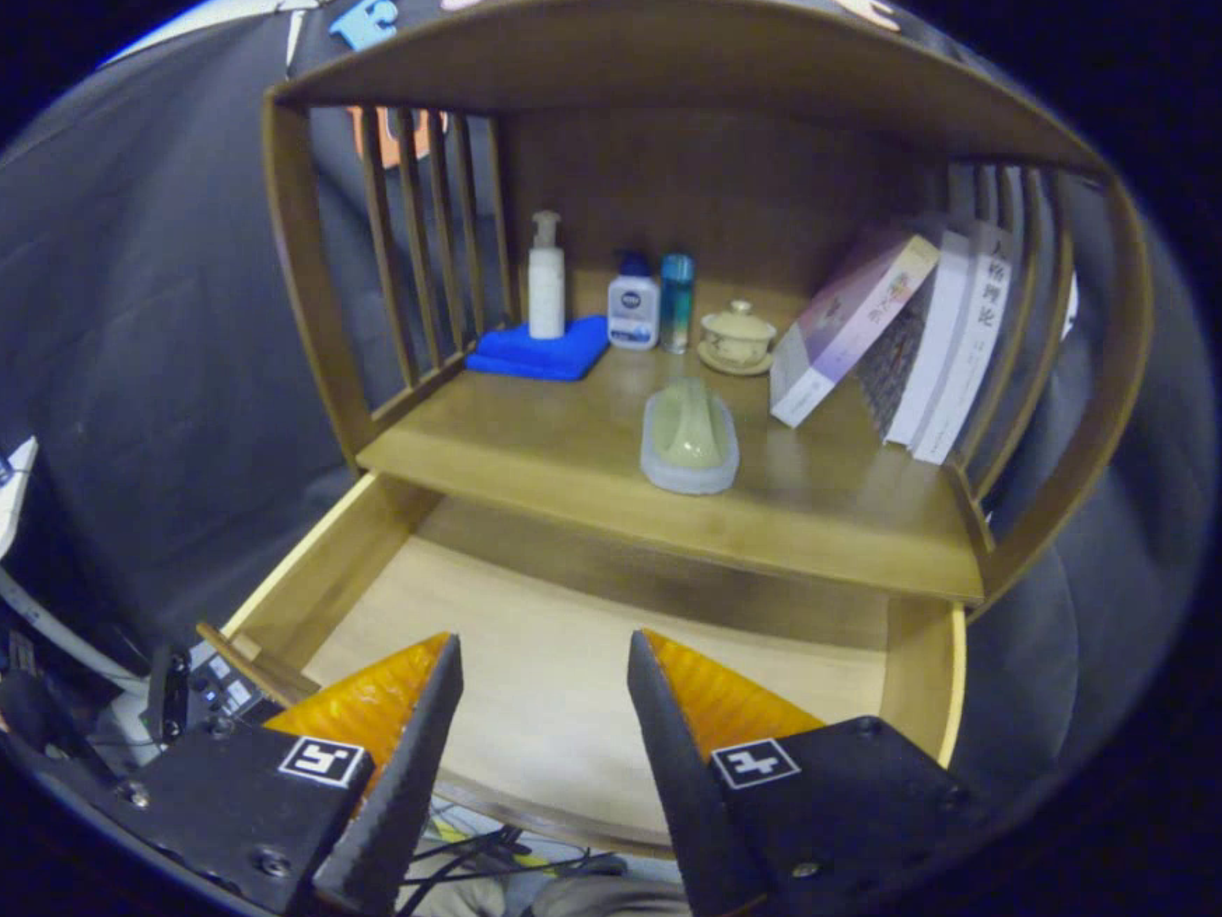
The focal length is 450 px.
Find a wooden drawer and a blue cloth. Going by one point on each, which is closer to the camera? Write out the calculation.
Wooden drawer: at (415, 564), depth ≈ 42.5 cm
Blue cloth: at (508, 354), depth ≈ 48.3 cm
Comparison: 42.5 < 48.3
Closer to the camera: wooden drawer
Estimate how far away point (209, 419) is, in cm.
89.0
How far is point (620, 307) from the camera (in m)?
0.495
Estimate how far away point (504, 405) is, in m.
0.434
